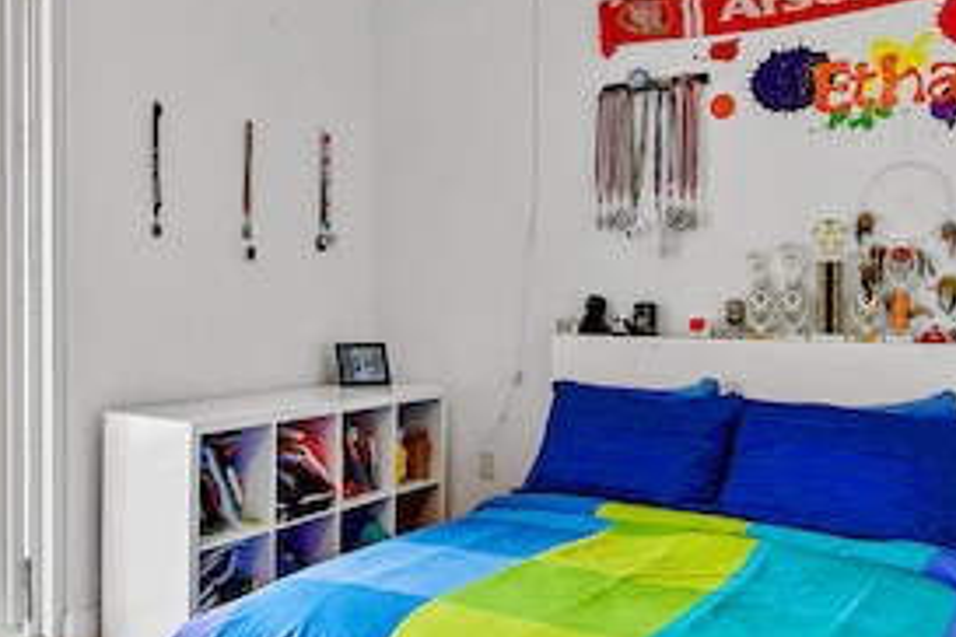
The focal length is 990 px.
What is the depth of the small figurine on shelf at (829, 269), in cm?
325.4
